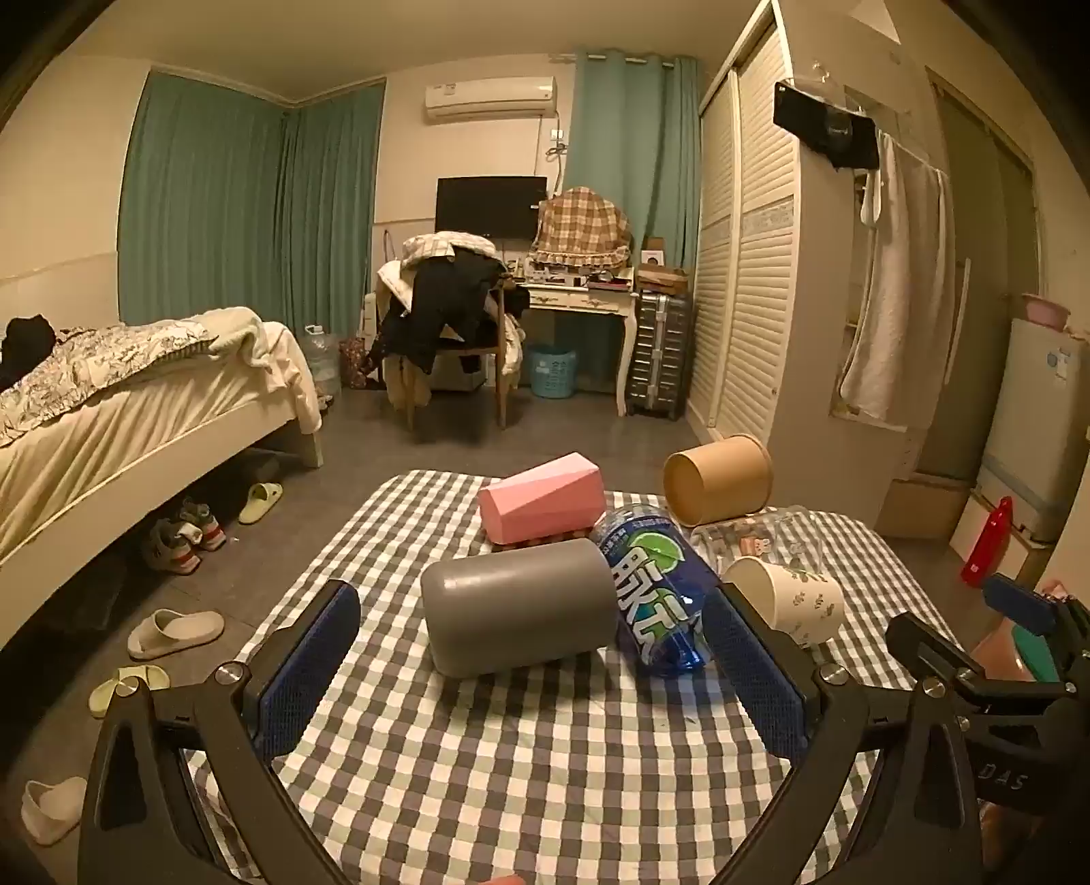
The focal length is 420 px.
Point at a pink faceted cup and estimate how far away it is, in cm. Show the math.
Location: (541, 499)
Opposite edges: (483, 527), (603, 483)
Apparent size = √((603 − 483)² + (527 − 483)²) = 128 px
True size ≈ 10.7 cm
Distance from the camera = focal length × true size / apparent size = 420 × 10.7 / 128 = 35.1 cm
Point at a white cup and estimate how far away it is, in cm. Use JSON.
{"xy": [791, 598], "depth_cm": 20.9}
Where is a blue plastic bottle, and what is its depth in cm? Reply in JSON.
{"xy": [658, 589], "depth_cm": 22.0}
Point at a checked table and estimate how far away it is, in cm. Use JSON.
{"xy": [517, 763], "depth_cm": 17.2}
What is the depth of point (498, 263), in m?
1.645
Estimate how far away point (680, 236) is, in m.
2.228
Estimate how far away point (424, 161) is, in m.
2.300
